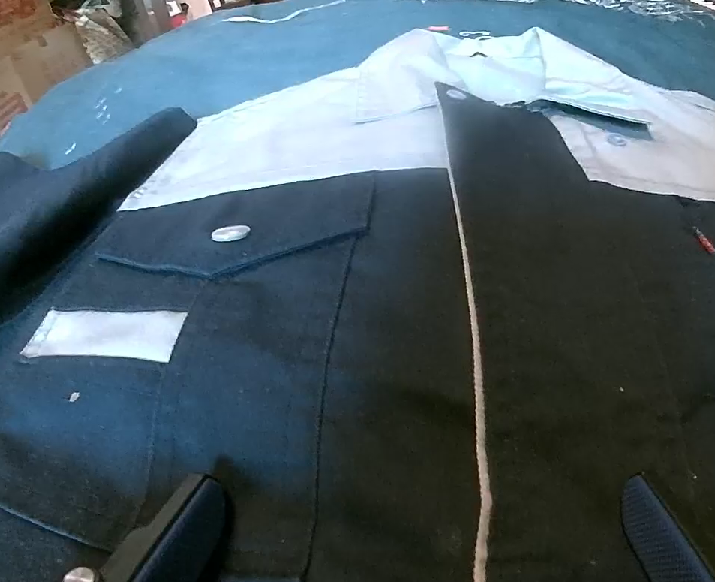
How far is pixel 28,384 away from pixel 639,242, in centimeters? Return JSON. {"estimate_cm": 21.0}
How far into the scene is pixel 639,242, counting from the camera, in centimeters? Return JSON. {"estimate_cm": 13.6}
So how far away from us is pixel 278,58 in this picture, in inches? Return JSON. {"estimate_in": 14.6}
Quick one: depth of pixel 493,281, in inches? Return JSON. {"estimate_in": 5.0}
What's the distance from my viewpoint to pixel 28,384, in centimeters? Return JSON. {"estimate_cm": 12.4}
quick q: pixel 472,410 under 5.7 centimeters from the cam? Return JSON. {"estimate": false}
